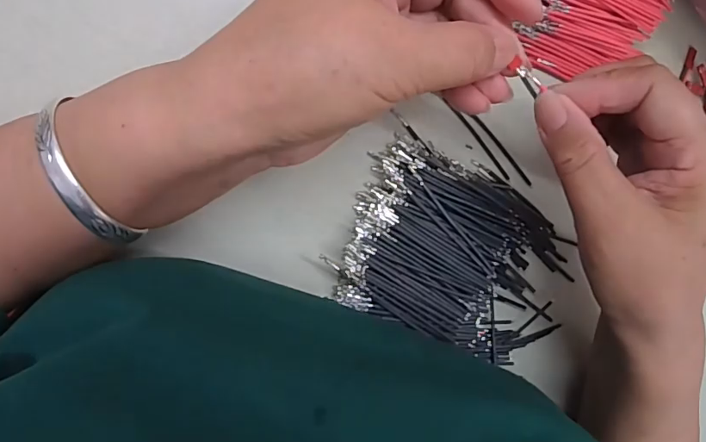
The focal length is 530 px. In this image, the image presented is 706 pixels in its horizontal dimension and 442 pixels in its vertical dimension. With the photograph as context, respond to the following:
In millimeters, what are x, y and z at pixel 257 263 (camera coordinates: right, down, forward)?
(-48, 22, 266)

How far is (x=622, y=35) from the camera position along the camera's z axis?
248 mm

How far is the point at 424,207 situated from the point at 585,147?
0.088 meters

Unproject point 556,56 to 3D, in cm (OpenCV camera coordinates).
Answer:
(10.8, -8.3, 25.4)

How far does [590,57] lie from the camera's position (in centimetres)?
25.7

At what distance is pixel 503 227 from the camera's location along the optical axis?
0.260 metres

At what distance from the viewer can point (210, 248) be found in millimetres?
261

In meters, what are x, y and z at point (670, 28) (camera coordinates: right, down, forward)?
(0.194, -0.106, 0.261)

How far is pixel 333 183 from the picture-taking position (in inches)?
10.34

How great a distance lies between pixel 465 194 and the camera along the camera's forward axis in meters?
0.257

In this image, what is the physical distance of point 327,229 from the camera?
0.880 ft

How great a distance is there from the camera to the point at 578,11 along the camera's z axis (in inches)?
9.41

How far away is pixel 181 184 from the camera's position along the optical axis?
18.2cm
